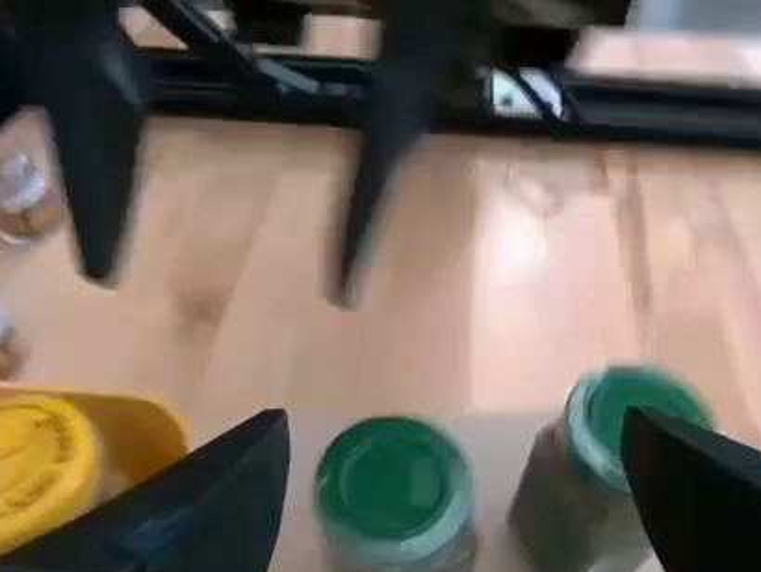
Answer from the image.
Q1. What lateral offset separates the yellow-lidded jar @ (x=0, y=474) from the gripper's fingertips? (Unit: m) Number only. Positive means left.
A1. 0.124

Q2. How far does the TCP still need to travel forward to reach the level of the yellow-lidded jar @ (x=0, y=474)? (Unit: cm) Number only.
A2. 5.0

